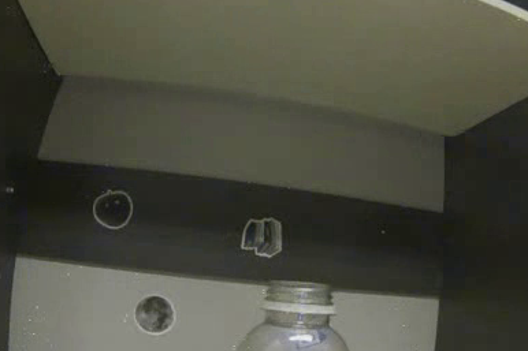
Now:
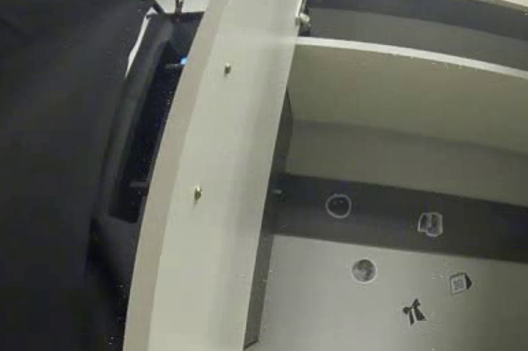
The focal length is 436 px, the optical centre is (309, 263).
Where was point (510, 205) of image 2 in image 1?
[392, 206]
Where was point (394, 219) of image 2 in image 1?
[203, 230]
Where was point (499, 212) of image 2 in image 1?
[370, 218]
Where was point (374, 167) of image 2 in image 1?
[173, 145]
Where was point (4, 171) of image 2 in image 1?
out of view
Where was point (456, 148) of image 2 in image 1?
[309, 116]
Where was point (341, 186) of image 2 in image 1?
[117, 177]
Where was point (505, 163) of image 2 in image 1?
[384, 144]
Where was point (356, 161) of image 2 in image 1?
[145, 137]
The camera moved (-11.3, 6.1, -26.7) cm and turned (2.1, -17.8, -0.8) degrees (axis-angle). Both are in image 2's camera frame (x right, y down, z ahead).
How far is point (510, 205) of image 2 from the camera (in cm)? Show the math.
Same point in image 1: (392, 206)
Lens distortion: too large to triangulate
Depth ≈ 70.3 cm
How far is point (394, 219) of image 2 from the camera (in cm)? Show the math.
Same point in image 1: (203, 230)
Lens distortion: too large to triangulate
Depth ≈ 71.3 cm
